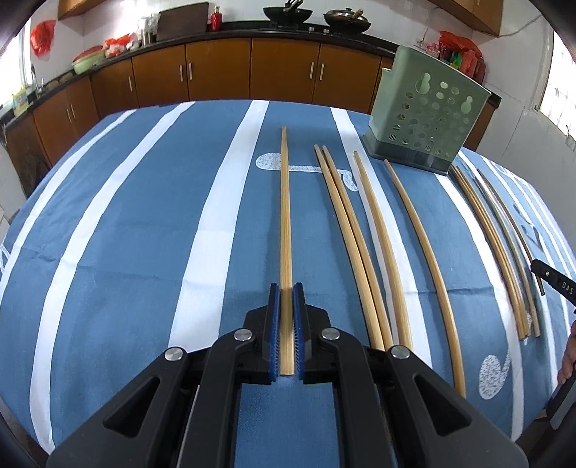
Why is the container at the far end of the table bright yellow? The container is not yellow; it is green.
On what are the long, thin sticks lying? On a striped tablecloth
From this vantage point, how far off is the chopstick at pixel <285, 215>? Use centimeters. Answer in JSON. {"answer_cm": 16.6}
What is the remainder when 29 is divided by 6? The remainder when 29 is divided by 6 is 5.
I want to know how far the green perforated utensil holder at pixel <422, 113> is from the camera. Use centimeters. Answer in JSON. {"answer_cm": 19.0}
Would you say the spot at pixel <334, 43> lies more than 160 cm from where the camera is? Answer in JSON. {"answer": false}
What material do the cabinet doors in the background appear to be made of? Brown wood
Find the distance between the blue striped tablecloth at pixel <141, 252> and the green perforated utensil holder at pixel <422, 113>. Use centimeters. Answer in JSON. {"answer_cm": 29.8}
